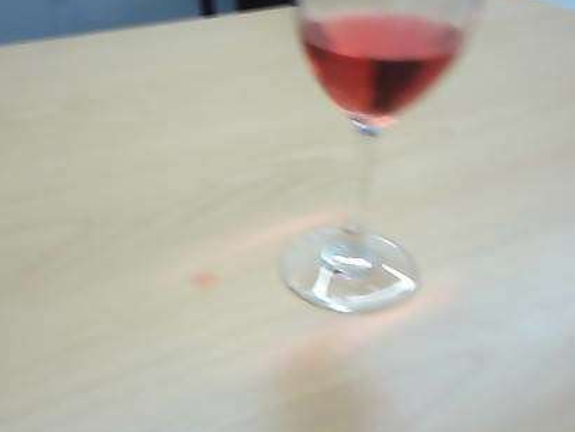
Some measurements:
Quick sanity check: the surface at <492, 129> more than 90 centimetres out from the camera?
no
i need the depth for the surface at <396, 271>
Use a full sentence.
In this image, the depth of the surface at <396, 271> is roughly 35.5 centimetres.
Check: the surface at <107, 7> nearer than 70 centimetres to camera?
no
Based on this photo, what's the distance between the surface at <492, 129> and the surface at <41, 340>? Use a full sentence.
The surface at <492, 129> and the surface at <41, 340> are 37.8 centimetres apart.
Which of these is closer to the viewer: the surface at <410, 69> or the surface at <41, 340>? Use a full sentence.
Looking at the surface at <410, 69> and the surface at <41, 340>, the camera sits closer to the surface at <410, 69>.
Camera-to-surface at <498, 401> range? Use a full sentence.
The range from the camera to the surface at <498, 401> is 27.9 centimetres.
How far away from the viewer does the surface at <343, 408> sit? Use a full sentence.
The distance between the camera and the surface at <343, 408> comes out to 27.2 centimetres.
